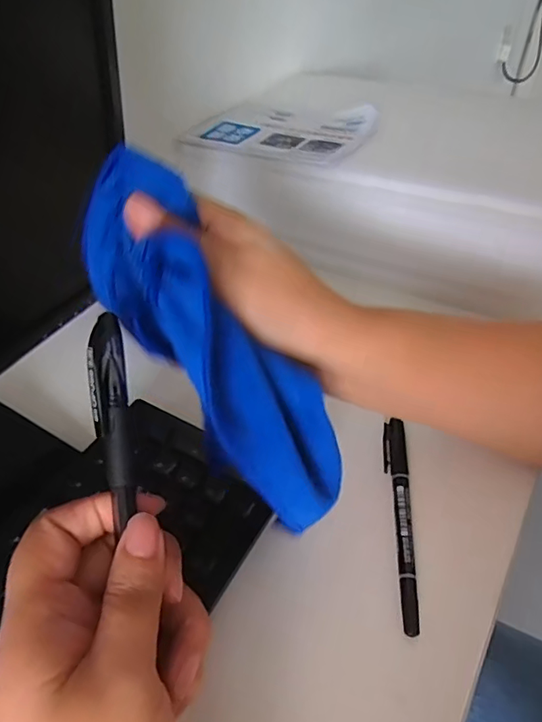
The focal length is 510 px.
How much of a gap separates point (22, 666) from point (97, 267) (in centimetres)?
15.3

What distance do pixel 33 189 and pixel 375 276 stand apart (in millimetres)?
295

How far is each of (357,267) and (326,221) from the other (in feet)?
0.176

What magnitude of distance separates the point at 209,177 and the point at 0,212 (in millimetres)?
193

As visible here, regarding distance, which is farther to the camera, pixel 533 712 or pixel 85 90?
pixel 533 712

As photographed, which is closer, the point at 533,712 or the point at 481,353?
the point at 481,353

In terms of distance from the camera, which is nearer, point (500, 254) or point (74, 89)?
point (74, 89)

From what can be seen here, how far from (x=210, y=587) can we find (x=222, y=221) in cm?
19.2

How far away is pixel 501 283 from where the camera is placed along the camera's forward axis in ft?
1.345

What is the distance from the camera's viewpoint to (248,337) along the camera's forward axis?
0.226 m

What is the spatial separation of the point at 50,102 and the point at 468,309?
359 mm

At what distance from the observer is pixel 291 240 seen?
0.490m

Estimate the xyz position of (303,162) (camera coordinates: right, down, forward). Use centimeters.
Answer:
(2.9, -17.4, 45.0)

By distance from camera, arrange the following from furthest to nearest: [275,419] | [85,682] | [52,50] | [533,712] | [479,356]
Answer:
[533,712] > [52,50] > [479,356] > [275,419] > [85,682]

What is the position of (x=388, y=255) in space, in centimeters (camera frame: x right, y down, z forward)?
(10.3, -9.3, 44.9)

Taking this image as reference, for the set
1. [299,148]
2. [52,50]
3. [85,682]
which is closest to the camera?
[85,682]

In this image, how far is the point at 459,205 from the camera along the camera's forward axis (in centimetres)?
39.3

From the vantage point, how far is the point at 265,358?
0.746 feet

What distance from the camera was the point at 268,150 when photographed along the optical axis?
18.34 inches

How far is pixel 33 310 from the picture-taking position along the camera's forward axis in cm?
42.3

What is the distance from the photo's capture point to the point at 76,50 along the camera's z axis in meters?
0.303

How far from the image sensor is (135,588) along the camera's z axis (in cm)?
18.1

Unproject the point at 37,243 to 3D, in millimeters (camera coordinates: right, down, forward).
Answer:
(-184, -93, 404)
